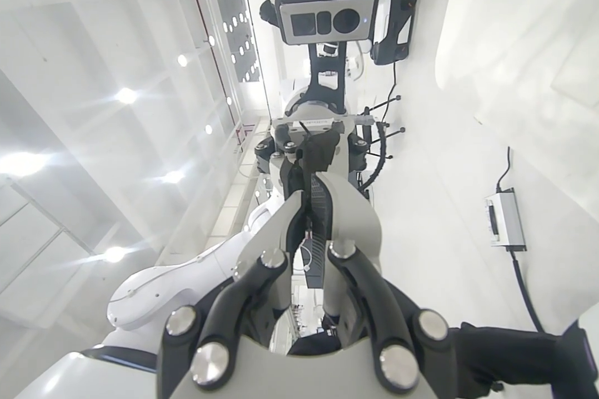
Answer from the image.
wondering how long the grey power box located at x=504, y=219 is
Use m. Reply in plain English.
The span of the grey power box located at x=504, y=219 along its longest direction is 0.249 m.
